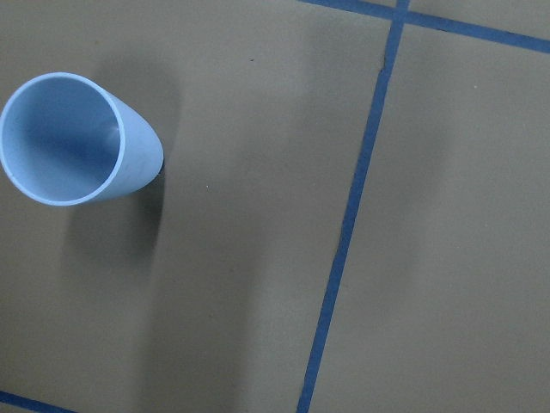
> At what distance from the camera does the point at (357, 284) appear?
Around 32.8 cm.
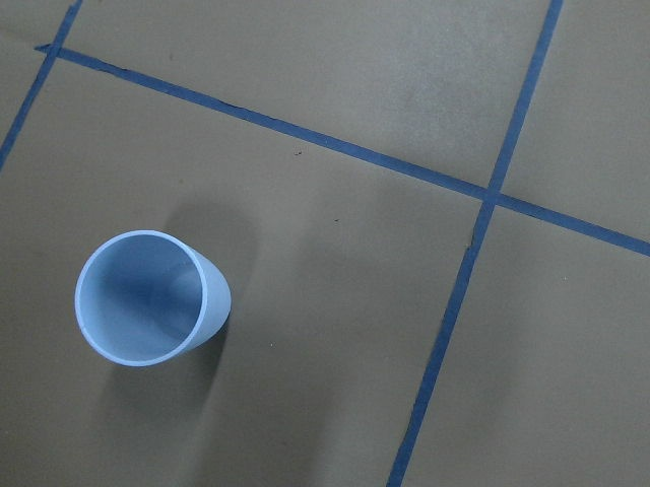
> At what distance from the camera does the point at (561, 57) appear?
Around 38.7 cm.
